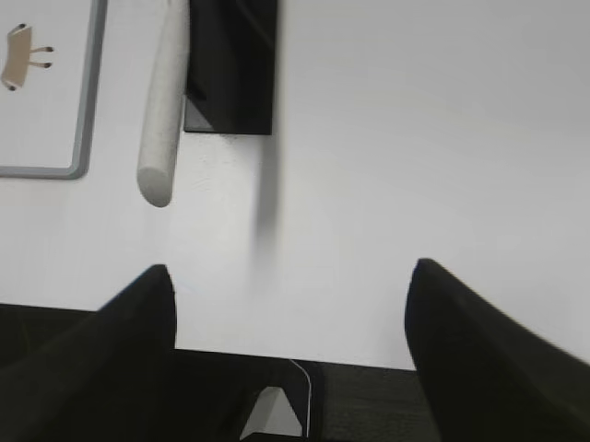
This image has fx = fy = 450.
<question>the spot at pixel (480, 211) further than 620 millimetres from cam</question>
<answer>No.</answer>
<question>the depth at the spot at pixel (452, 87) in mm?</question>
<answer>395</answer>
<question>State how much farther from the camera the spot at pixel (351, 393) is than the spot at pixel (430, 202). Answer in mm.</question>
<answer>648</answer>
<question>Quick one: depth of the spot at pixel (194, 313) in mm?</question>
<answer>387</answer>
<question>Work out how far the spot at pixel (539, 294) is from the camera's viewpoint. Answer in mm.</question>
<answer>365</answer>
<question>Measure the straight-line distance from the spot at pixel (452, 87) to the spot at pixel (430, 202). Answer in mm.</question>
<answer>103</answer>
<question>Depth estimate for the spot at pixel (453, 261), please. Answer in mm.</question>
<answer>374</answer>
